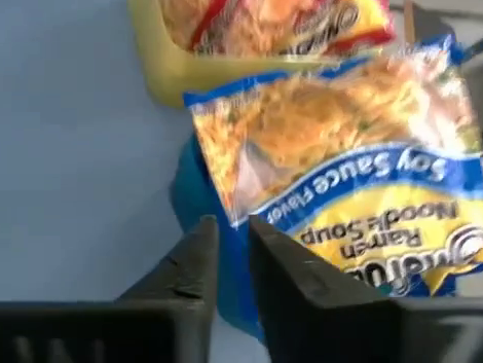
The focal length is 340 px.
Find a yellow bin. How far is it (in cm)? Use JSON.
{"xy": [180, 71], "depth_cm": 20.6}
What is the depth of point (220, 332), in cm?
20.7
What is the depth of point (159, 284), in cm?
6.3
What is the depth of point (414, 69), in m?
0.147
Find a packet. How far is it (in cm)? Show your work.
Pixel: (344, 151)
Endpoints: (228, 217), (482, 145)
Size in pixels = √((482 - 228)² + (217 - 145)²) = 264 px
Real size ≈ 12.0 cm
Distance from the camera = focal length · real size / size in pixels = 340 · 12.0 / 264 = 15.5 cm
